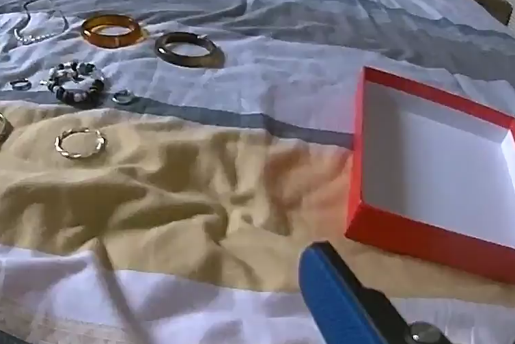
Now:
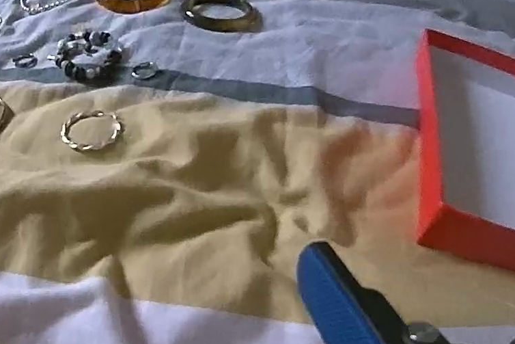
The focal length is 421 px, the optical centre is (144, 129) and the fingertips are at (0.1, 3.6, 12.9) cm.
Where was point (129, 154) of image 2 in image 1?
[111, 162]
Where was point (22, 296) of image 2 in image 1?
[30, 263]
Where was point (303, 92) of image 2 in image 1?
[254, 118]
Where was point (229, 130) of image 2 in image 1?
[191, 146]
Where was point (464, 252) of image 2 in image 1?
[388, 246]
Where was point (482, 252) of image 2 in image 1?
[406, 246]
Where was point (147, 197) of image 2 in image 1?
[126, 194]
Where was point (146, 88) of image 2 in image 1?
[125, 111]
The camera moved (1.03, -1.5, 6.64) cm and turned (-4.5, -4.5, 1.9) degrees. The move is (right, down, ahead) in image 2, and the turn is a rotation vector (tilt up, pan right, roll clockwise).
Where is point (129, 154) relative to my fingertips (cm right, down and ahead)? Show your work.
Same point in image 1: (111, 162)
Lens distortion: small
Without the rotation = (111, 162) rotated by (4.5, 4.5, -1.9) degrees = (145, 129)
Parallax in y = 129 − 154 = -25 px
Pixels from centre = 129 − 129 = 0 px
Depth = (focal length × move down − pixels from centre × move ahead) ÷ parallax = (421 × (-1.5) − 0 × 6.64) ÷ (-25) = (-631.5 − 0) ÷ (-25) = -631.5 ÷ (-25) = 25.3 cm
Right of the camera = (x − centre x) × depth ÷ focal length = (129 − 144) × 25.3 ÷ 421 = -0.9 cm
Down from the camera = (y − centre y) × depth ÷ focal length = (154 − 129) × 25.3 ÷ 421 = 1.5 cm
Offset = (right, down, depth) − fingertips = (-0.9, 1.5, 25.3) − (0.1, 3.6, 12.9) = (-1.0, -2.1, 12.4) cm
Between the fingers? no
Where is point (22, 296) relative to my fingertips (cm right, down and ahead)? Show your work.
Same point in image 1: (30, 263)
Lens distortion: significant, but it mostly cancels in the depth
Without the rotation = (30, 263) rotated by (4.5, 4.5, -1.9) degrees = (71, 228)
Parallax in y = 228 − 296 = -68 px
Pixels from centre = 228 − 129 = 99 px
Depth = (focal length × move down − pixels from centre × move ahead) ÷ parallax = (421 × (-1.5) − 99 × 6.64) ÷ (-68) = (-631.5 − 657.36) ÷ (-68) = -1288.86 ÷ (-68) = 19.0 cm
Right of the camera ≈ -6.0 cm
Down from the camera ≈ 8.3 cm
Offset = (right, down, depth) − fingertips = (-6.0, 8.3, 19.0) − (0.1, 3.6, 12.9) = (-6.1, 4.7, 6.1) cm
Between the fingers? no
